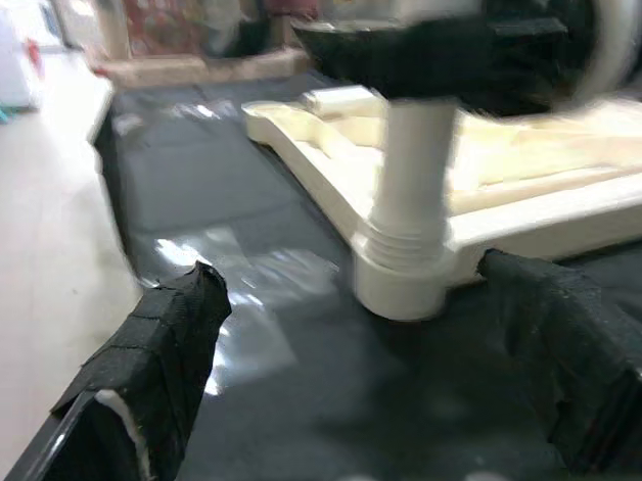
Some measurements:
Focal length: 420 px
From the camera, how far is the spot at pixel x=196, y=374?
83 mm
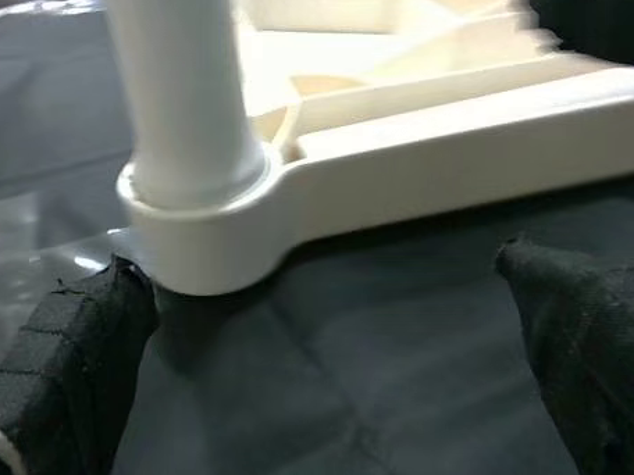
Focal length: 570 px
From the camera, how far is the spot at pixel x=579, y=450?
83 mm
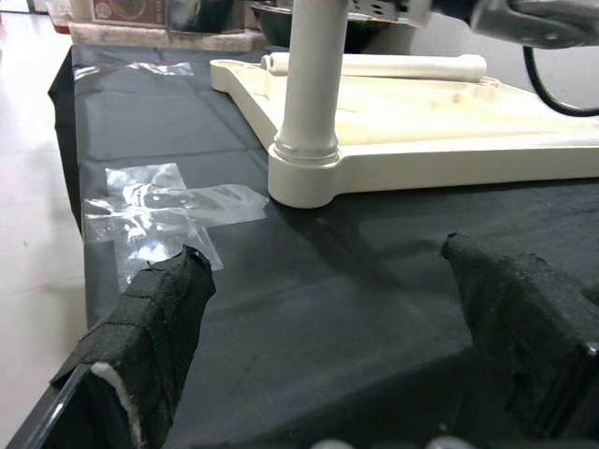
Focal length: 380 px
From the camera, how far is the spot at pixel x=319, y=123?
239 mm
